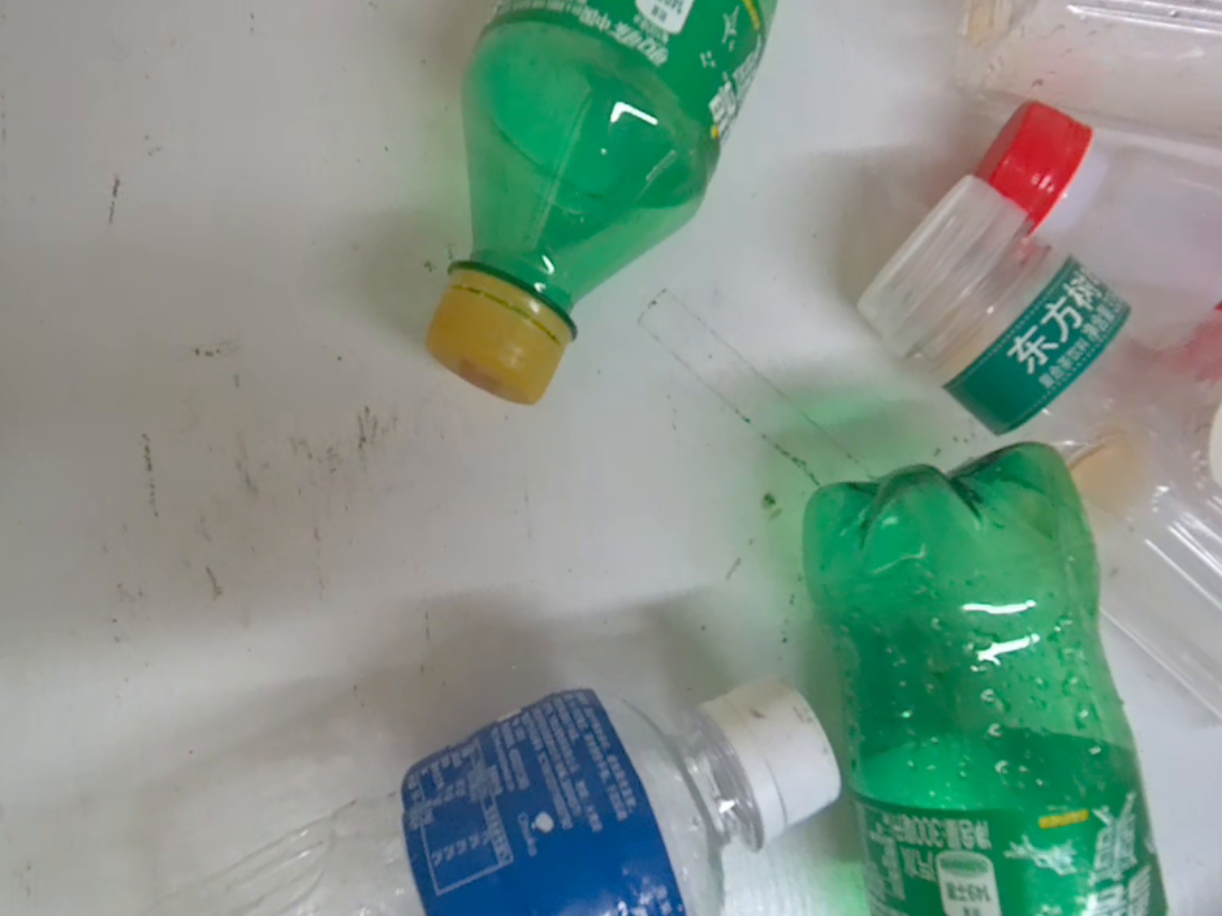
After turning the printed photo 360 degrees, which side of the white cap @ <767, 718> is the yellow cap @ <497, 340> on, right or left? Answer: left
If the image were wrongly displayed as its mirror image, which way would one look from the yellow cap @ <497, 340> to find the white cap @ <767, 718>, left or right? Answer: left
